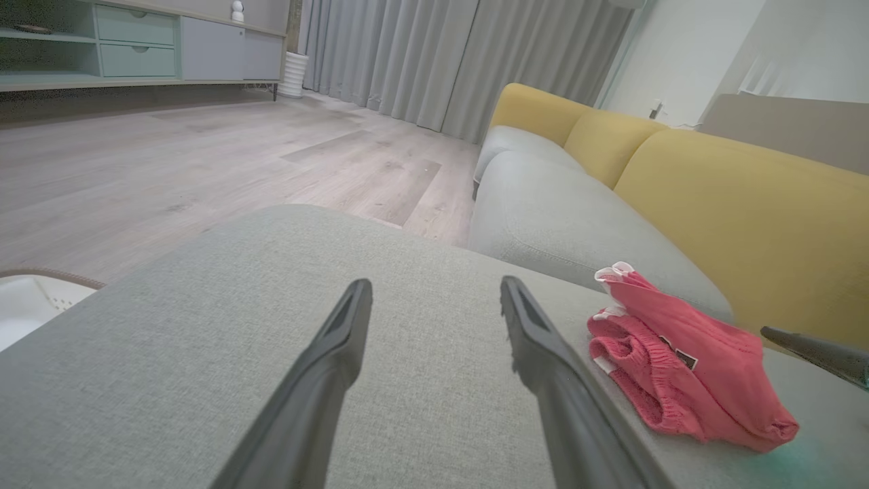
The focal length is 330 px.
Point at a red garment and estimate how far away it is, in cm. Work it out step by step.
Position in the image: (677, 357)
Edge pixels: (654, 428), (715, 319)
Apparent size = √((715 − 654)² + (428 − 319)²) = 125 px
Physical size ≈ 10.6 cm
Distance = focal length × physical size / apparent size = 330 × 10.6 / 125 = 28.0 cm
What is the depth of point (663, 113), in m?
1.98
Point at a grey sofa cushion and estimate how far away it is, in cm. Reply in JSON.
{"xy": [553, 225], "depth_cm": 74.9}
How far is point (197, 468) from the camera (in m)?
0.17
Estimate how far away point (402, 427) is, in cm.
22.1
